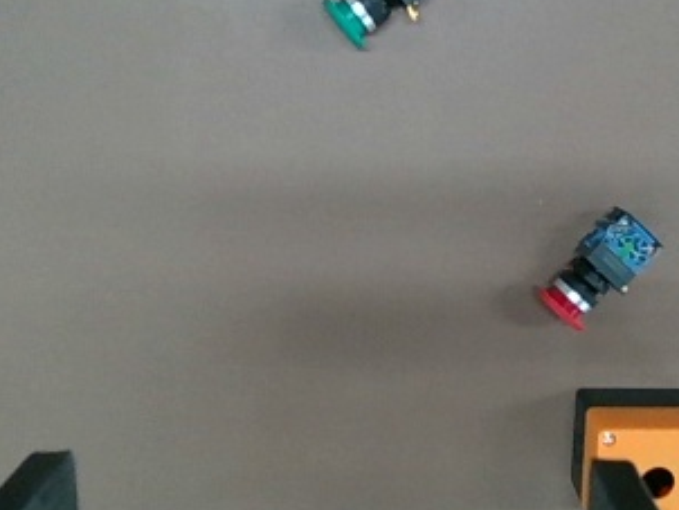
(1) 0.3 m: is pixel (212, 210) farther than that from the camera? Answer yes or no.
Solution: Yes.
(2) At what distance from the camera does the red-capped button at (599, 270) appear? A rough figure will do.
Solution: 54 cm.
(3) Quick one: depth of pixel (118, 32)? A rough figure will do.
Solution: 54 cm.
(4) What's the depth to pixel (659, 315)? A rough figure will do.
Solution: 57 cm.
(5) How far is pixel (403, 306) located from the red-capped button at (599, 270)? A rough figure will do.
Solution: 13 cm.
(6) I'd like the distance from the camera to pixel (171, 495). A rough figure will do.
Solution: 62 cm.
